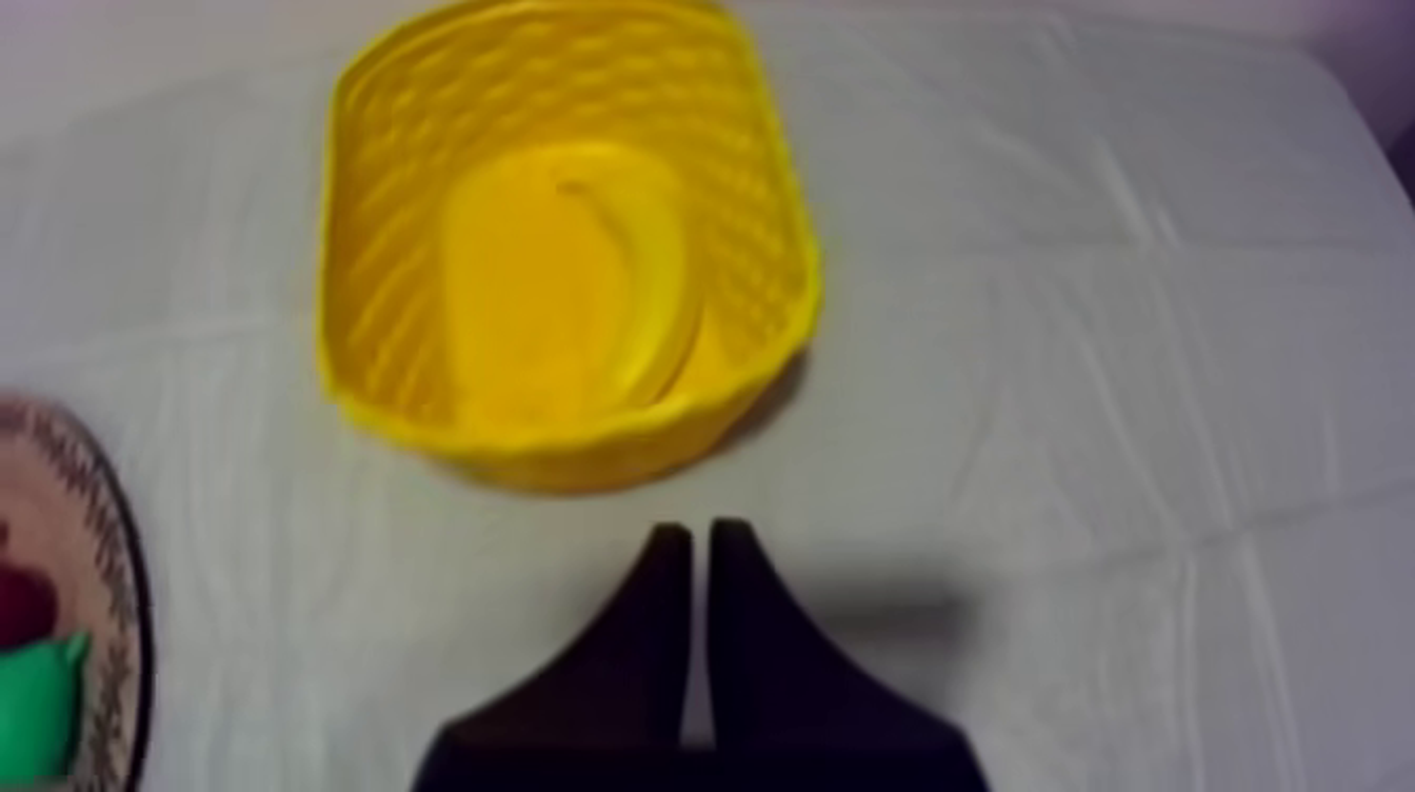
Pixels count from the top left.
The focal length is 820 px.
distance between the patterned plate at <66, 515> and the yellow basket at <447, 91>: 11.6in.
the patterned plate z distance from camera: 12.4in.
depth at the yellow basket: 13.9in.
